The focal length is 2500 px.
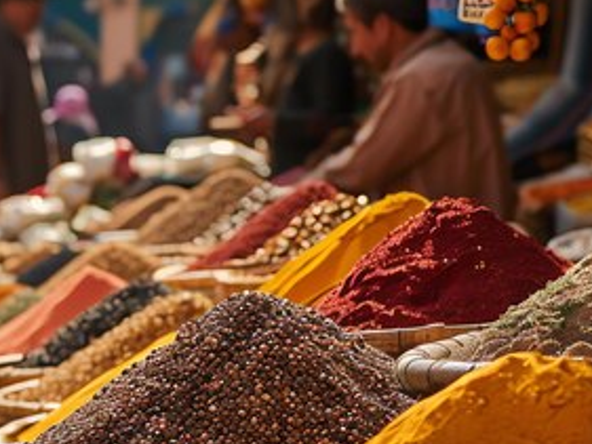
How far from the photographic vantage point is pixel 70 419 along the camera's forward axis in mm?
3264

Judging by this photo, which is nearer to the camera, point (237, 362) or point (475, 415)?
point (475, 415)

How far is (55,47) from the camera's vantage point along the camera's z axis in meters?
33.4

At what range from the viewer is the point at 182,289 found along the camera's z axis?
16.6 ft

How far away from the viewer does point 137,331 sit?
4273 mm

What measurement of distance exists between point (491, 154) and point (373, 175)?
334 mm

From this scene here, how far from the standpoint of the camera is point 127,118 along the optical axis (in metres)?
28.2

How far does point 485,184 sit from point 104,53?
31887mm

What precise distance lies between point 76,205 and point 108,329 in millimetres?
4816

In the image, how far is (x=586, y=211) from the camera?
6774 mm

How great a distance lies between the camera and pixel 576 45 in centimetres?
907

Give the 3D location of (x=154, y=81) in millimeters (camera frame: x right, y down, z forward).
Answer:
(-1965, -1965, 34847)

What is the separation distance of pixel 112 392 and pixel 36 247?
14.5 feet

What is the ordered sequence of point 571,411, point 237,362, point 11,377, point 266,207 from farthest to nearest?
point 266,207
point 11,377
point 237,362
point 571,411

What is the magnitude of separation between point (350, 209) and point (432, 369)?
211 centimetres

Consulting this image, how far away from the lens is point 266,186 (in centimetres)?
642

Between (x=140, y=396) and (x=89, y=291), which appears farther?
(x=89, y=291)

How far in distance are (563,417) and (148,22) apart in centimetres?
3603

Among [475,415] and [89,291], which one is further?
[89,291]

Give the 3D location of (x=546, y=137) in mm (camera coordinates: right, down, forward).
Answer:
(846, -284, 8471)

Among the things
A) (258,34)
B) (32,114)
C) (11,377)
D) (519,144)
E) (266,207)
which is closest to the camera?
(11,377)

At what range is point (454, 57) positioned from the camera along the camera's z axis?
248 inches

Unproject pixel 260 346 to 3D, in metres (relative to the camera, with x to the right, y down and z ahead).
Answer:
(-0.04, 0.15, 3.09)
